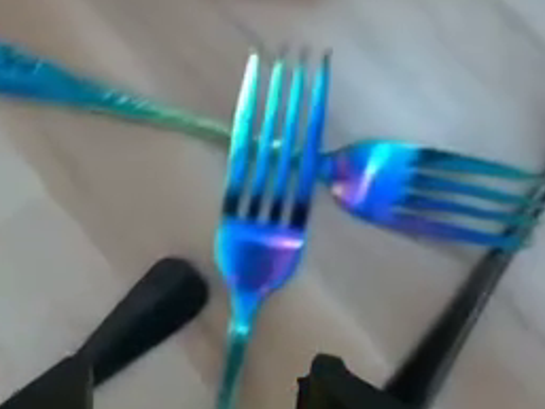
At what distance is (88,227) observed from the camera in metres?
0.21

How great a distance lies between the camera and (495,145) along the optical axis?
0.21 meters

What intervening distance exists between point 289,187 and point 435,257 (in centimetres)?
4.5

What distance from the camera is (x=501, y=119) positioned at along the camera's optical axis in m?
0.21

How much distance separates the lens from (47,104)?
21.7 cm

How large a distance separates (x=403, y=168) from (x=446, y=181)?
12mm

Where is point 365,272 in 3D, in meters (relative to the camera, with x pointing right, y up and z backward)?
(0.025, -0.020, -0.205)

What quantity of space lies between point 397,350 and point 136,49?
4.73 inches

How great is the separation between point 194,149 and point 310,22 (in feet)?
0.17

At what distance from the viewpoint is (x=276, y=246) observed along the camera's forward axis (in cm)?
20.4

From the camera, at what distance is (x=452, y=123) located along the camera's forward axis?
210 millimetres

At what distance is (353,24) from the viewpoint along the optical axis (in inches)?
8.48

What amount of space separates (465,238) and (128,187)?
9.8 centimetres

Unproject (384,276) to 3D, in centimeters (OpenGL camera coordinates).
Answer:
(3.1, -2.1, -20.4)

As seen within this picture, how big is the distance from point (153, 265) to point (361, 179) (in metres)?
0.07

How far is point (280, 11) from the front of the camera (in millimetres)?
217

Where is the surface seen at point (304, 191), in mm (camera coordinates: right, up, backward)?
(8, 3, -207)

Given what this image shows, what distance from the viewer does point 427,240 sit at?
205 millimetres
